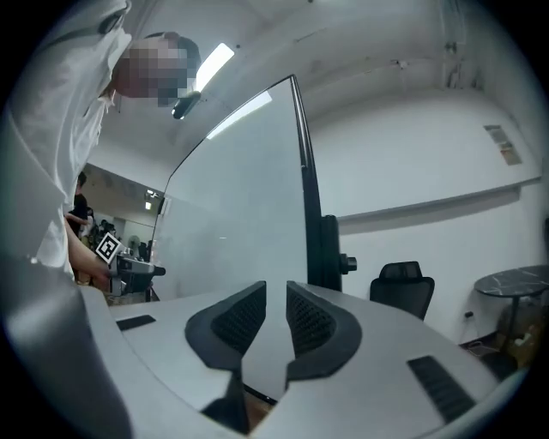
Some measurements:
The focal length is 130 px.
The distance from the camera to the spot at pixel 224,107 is 1.652 metres.
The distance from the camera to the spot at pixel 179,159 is 2.409 metres.
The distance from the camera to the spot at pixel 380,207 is 1.010 metres.
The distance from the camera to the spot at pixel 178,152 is 2.353 metres.
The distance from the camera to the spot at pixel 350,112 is 1.396 metres.
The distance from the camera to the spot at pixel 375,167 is 1.099 metres.
